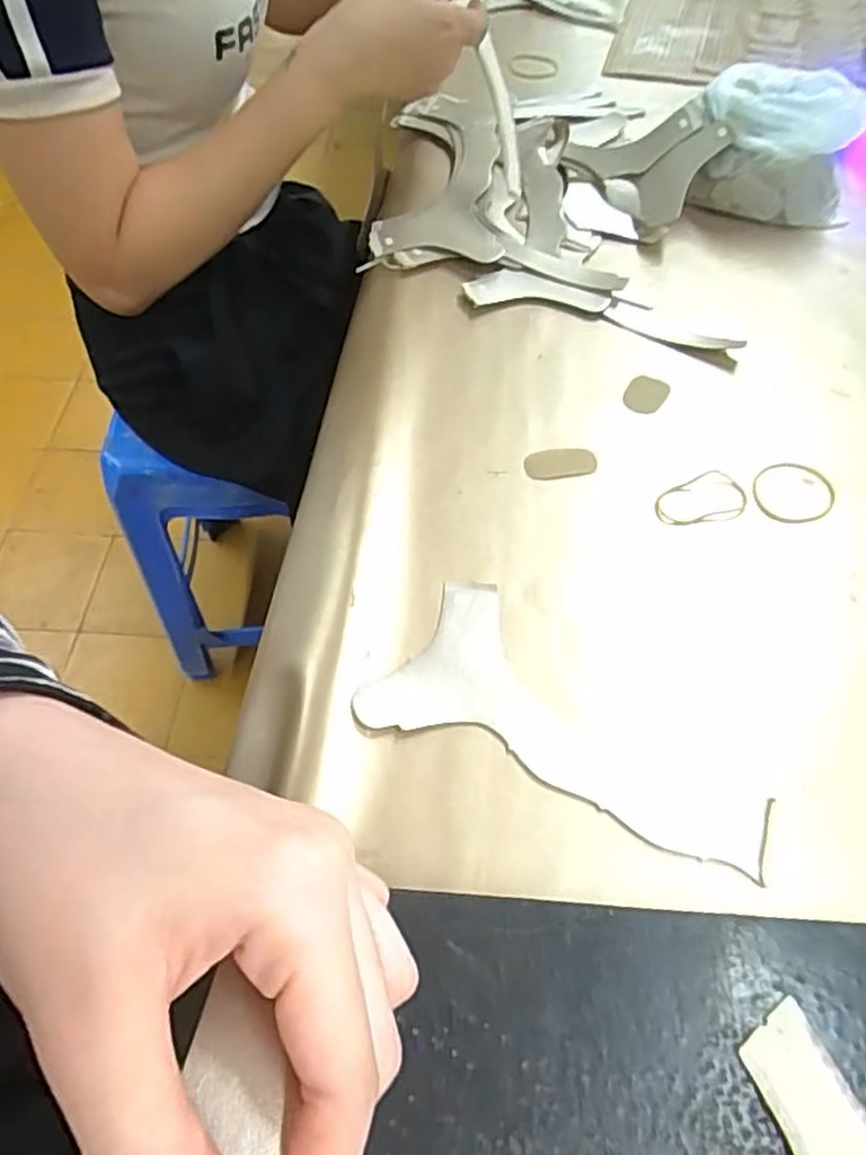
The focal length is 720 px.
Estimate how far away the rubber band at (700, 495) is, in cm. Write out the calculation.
Edges: (653, 507), (746, 494)
True size ≈ 5.2 cm
Apparent size = √((746 - 653)² + (507 - 494)²) = 94 px
Depth = focal length · true size / apparent size = 720 · 5.2 / 94 = 39.8 cm
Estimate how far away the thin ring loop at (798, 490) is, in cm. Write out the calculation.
Edges: (751, 494), (835, 494)
True size ≈ 4.8 cm
Apparent size = 835 - 751 = 84 px
Depth = focal length · true size / apparent size = 720 · 4.8 / 84 = 41.1 cm
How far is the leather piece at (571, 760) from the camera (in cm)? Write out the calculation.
Edges: (359, 689), (765, 856)
True size ≈ 20.7 cm
Apparent size = √((765 - 359)² + (856 - 689)²) = 439 px
Depth = focal length · true size / apparent size = 720 · 20.7 / 439 = 33.9 cm
